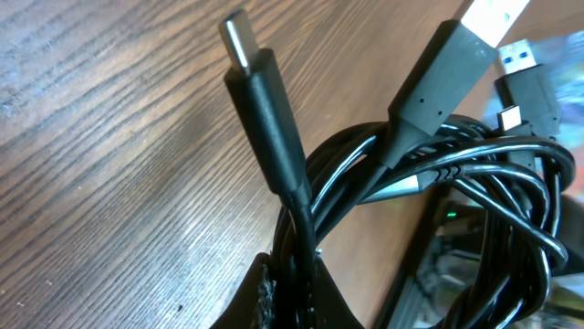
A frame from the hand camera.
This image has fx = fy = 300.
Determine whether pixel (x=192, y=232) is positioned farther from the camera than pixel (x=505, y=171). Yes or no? yes
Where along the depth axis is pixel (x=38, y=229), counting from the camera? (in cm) 14.6 cm
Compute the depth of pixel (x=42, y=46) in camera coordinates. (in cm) 14.4 cm
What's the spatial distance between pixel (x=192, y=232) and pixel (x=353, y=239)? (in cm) 18.0 cm
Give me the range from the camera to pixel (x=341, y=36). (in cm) 29.0 cm
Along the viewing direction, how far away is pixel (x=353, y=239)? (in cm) 31.7 cm
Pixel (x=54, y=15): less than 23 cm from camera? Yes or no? yes
